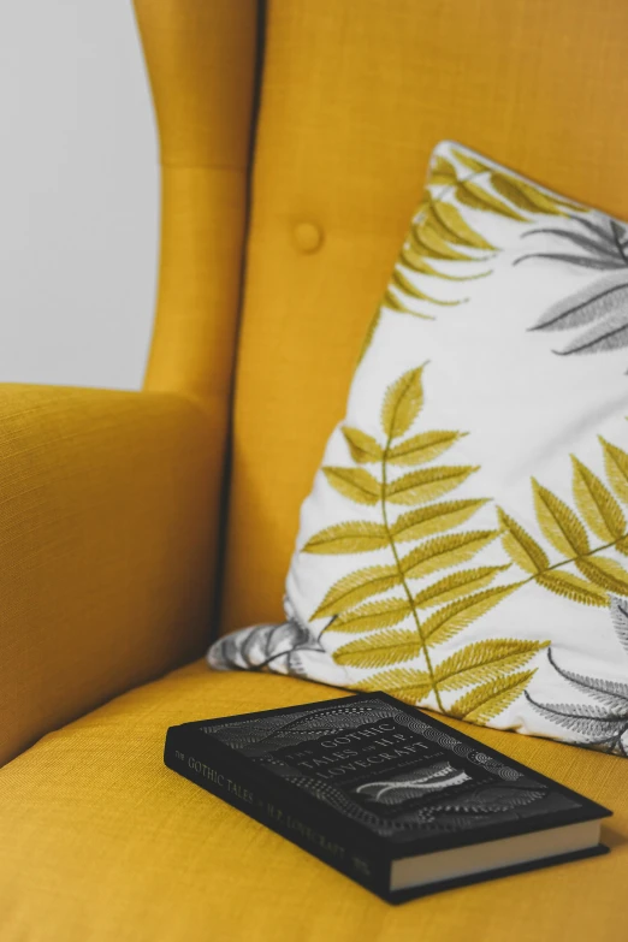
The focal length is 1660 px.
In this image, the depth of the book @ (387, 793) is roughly 91.9cm.
